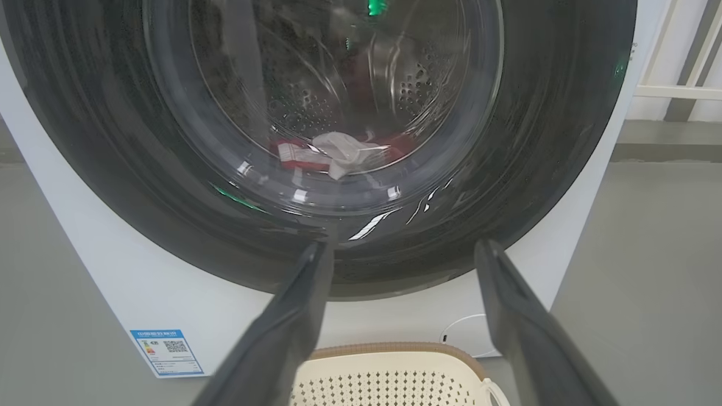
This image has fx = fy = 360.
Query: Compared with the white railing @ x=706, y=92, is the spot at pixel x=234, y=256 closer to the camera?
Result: Yep
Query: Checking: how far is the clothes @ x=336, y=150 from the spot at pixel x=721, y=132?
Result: It comes to 1741 millimeters.
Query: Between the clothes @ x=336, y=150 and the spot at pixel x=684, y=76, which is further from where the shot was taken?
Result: The spot at pixel x=684, y=76 is the farther one.
